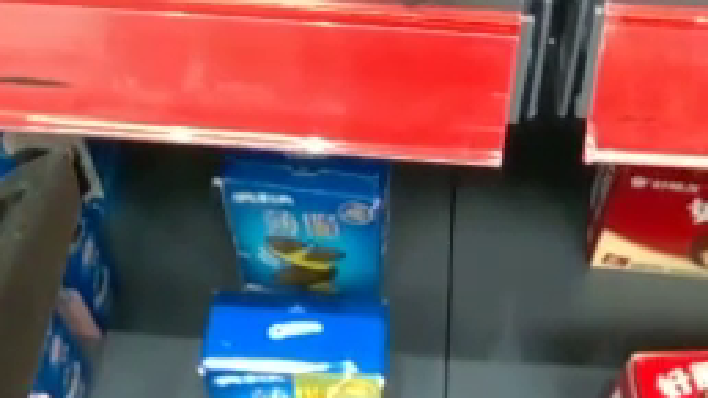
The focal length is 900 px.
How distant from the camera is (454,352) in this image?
61.1 cm

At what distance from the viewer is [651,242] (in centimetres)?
61.4

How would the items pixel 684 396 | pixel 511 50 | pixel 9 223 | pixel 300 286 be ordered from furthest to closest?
pixel 300 286
pixel 684 396
pixel 511 50
pixel 9 223

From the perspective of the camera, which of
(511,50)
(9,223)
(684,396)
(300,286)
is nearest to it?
(9,223)

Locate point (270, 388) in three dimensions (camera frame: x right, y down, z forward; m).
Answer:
(-0.046, 0.105, 0.493)

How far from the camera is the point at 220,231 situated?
0.657 metres

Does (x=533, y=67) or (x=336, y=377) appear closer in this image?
(x=533, y=67)

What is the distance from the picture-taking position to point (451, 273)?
642 millimetres

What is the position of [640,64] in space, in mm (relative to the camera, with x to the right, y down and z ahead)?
(68, -32, 212)

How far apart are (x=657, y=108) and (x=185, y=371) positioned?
0.448m

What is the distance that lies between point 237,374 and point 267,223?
0.357 ft

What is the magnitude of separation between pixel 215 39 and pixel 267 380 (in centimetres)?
30.0

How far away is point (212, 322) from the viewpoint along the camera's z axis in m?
0.492

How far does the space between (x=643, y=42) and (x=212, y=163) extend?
0.511 m

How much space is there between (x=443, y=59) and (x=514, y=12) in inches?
0.79

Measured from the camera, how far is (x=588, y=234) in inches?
25.33

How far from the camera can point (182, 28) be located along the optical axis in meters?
0.220

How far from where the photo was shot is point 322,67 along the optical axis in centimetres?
22.2

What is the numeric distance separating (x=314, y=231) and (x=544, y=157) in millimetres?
218

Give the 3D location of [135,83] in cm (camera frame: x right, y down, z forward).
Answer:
(-5.6, -3.0, 23.1)

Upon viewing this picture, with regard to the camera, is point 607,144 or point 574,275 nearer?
point 607,144

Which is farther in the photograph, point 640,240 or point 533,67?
point 640,240

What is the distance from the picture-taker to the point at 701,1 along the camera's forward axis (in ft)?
0.678
